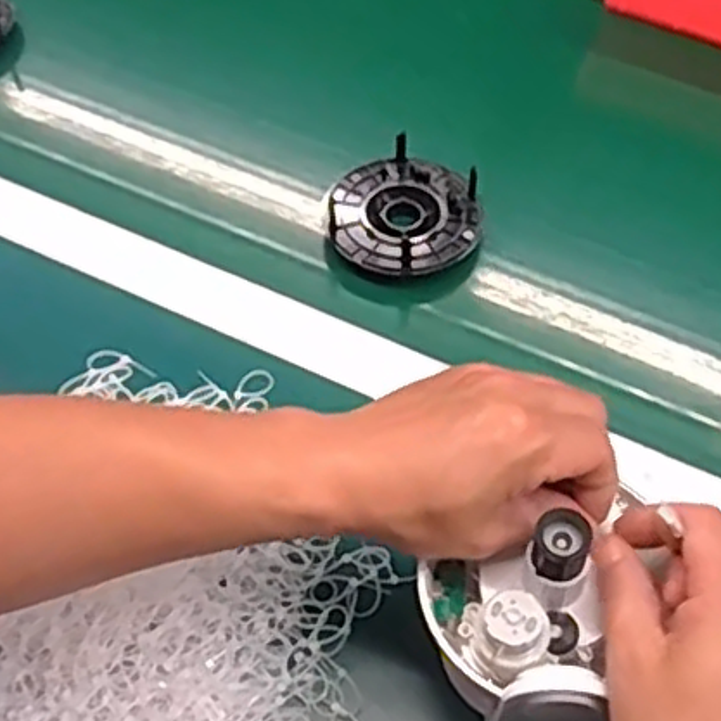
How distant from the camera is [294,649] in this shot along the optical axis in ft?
1.532

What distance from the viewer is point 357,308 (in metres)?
0.650

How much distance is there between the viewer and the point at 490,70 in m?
0.933

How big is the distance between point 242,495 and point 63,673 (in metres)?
0.136

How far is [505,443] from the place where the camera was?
14.88 inches

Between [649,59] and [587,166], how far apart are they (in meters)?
0.125

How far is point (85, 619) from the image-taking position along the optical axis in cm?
45.8

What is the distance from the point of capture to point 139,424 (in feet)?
1.278

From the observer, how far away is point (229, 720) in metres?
0.437

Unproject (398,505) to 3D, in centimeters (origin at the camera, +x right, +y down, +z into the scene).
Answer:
(1.5, 5.8, 38.5)

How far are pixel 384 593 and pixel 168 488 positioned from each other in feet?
0.500

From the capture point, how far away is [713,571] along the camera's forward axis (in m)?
0.359

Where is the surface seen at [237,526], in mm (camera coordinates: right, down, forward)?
(-49, 67, 392)

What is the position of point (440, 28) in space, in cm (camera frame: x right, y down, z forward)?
(7.8, -32.1, 95.4)

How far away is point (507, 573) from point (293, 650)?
0.116m

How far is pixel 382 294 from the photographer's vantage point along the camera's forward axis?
0.624 m
